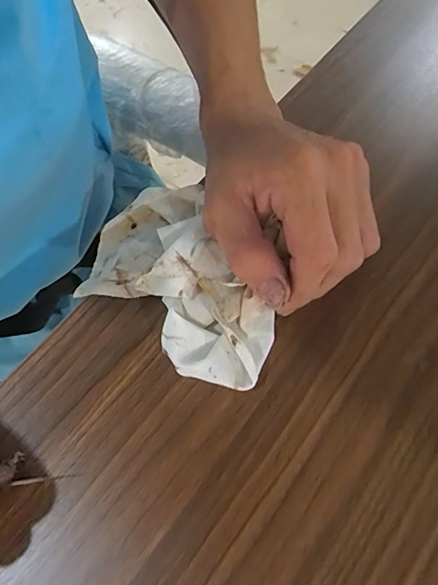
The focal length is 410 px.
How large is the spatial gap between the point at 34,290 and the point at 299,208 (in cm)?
24.0

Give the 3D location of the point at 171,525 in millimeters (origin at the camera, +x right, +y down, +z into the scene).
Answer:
(-22, 109, 194)

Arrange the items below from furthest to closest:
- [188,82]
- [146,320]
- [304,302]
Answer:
[188,82] > [146,320] > [304,302]

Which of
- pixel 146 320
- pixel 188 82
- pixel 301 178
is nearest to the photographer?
pixel 301 178

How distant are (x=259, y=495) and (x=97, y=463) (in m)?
0.081

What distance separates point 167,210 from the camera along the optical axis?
257 mm

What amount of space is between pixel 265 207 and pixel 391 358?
105 mm

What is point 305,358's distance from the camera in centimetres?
22.5

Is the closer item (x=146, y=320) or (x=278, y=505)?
(x=278, y=505)

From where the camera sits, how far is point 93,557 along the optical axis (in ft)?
0.624

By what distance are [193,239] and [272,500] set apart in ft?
0.453

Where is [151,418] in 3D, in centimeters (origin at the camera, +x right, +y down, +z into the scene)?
(-3.5, 6.5, 21.5)

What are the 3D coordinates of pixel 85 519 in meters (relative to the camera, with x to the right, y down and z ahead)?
(-0.063, 0.108, 0.197)

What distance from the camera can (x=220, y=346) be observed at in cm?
21.6

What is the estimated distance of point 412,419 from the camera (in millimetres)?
205

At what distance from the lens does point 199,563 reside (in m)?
0.186

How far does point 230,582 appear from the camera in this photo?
0.181 metres

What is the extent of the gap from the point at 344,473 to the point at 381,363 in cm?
6.0

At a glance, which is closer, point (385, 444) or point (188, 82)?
point (385, 444)

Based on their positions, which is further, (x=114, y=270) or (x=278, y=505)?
(x=114, y=270)

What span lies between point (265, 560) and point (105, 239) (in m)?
0.205

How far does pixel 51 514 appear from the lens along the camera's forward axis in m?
0.198

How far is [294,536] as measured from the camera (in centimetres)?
18.7
